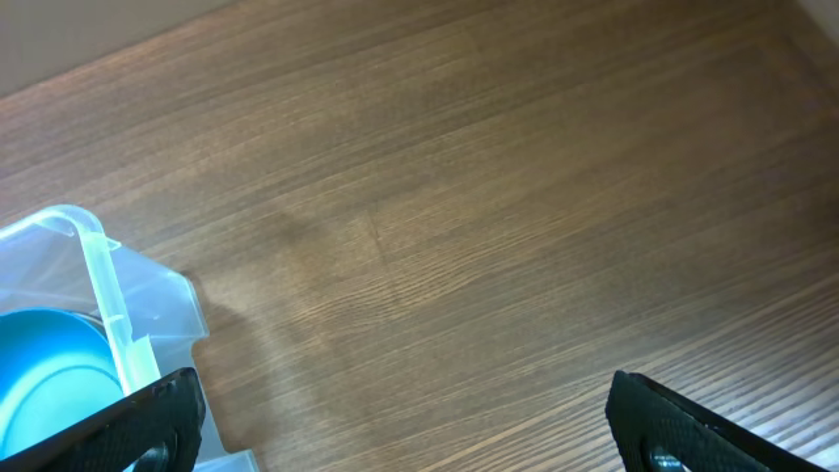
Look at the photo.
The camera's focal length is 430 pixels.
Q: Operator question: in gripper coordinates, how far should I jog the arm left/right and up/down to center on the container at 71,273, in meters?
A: Aligning the claw with the container at 71,273 in the tool frame takes 0.257 meters left and 0.085 meters down.
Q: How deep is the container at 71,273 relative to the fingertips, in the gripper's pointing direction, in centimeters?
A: About 19.9 centimeters.
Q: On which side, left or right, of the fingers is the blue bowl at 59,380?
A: Left, as far as I can tell.
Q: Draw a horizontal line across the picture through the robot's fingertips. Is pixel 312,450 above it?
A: No.
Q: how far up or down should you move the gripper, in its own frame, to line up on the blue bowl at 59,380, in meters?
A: The up/down move of the end effector in its own frame that lines it up with the blue bowl at 59,380 is 0.176 meters down.
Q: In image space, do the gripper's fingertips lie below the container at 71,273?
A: Yes.
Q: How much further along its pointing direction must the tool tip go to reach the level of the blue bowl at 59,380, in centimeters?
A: I'd say 18.5 centimeters.
